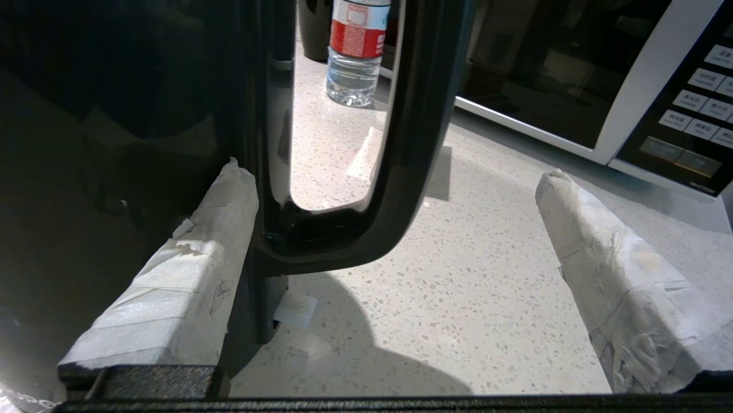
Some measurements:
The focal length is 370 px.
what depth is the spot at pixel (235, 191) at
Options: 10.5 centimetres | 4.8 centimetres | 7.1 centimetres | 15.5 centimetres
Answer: 10.5 centimetres
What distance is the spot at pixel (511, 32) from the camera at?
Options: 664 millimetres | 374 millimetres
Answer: 374 millimetres
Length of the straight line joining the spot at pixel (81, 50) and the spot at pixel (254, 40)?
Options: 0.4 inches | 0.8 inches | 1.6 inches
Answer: 1.6 inches
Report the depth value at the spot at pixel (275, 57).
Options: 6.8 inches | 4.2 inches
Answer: 4.2 inches
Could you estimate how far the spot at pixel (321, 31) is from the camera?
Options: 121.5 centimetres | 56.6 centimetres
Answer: 56.6 centimetres
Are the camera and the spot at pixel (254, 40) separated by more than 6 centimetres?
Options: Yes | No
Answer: Yes
